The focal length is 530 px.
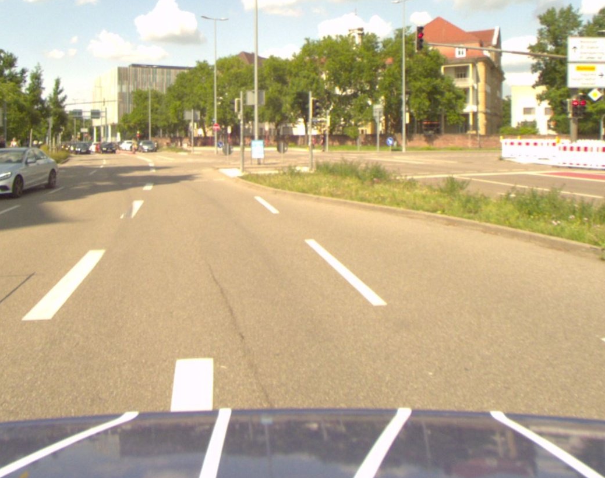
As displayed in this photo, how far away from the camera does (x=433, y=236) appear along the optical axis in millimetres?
8886

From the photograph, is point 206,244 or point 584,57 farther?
point 584,57

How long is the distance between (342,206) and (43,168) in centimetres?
1012

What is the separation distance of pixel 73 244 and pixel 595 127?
87973 mm

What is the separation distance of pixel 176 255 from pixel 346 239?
107 inches

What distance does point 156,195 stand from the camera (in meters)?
15.4

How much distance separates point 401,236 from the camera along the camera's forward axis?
878 cm

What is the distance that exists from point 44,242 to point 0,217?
12.4ft

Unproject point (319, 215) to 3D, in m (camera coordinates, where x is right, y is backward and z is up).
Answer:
(0.29, -11.16, 0.52)

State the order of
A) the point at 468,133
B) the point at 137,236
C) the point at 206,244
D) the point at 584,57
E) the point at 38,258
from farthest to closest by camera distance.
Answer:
the point at 468,133 > the point at 584,57 > the point at 137,236 > the point at 206,244 > the point at 38,258

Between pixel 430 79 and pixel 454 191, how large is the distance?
235 ft

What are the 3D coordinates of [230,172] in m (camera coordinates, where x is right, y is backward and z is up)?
(-3.34, -23.48, 2.97)

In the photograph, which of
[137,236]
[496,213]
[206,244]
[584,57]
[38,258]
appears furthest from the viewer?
[584,57]

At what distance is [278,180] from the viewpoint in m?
17.8

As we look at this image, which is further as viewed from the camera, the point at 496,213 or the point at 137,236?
the point at 496,213

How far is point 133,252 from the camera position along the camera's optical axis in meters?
7.83

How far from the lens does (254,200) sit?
13.7 metres

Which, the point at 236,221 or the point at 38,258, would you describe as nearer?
the point at 38,258

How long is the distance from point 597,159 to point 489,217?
16.9 m

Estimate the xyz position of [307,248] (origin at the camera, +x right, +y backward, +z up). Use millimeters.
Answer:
(20, -7985, -114)

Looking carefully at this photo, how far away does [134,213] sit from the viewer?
38.4 ft

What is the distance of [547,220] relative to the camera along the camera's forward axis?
345 inches

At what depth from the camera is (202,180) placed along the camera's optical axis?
19997mm
